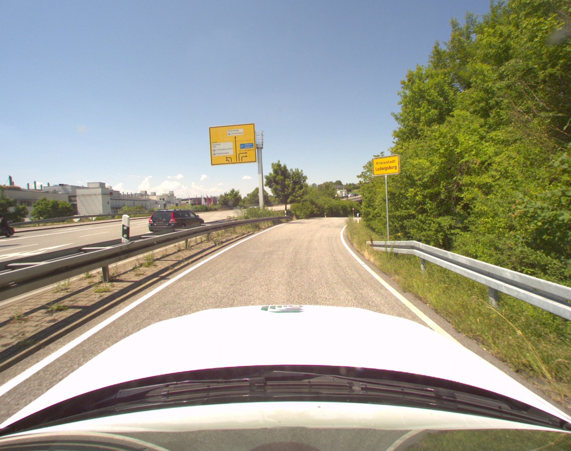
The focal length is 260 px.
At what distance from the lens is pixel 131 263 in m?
6.93

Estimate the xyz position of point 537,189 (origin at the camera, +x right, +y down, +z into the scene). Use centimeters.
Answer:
(430, -62, 455)

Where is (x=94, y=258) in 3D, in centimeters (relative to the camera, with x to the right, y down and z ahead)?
(-323, 55, 435)

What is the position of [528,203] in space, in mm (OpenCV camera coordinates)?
(3593, -324, 3958)

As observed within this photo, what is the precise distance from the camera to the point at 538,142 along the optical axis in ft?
16.1

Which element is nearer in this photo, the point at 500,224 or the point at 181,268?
the point at 500,224

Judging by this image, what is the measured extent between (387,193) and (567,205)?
5.90 metres

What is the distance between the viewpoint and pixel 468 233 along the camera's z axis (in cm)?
681

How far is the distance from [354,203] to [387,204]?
6982cm

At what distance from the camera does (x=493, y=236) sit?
5644 mm

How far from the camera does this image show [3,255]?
9.03 m

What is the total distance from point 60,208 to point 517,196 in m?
56.7

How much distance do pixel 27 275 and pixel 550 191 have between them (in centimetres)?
697

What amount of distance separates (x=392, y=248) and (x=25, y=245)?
15.4 m

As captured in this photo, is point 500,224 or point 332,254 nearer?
point 500,224

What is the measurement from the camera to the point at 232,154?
23024 millimetres

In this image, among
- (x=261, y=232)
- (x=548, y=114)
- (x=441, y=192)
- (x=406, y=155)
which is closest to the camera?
(x=548, y=114)

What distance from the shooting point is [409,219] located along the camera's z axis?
851 centimetres

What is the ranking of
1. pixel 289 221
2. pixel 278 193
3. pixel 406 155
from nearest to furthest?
pixel 406 155, pixel 289 221, pixel 278 193

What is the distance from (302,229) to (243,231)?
4.61 metres

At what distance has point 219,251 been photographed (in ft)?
30.0

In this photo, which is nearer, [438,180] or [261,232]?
[438,180]

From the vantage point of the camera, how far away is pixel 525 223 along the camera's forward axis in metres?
4.01
